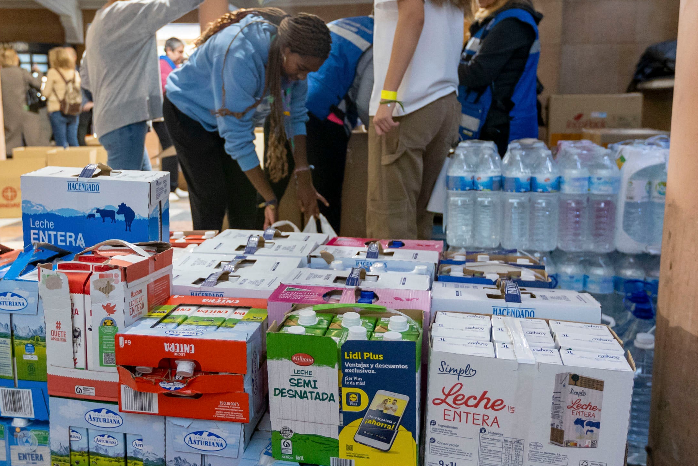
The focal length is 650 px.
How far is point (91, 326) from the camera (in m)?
1.310
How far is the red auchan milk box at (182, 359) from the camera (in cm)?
122.6
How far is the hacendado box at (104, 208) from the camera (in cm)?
168.8
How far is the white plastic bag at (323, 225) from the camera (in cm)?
237.3
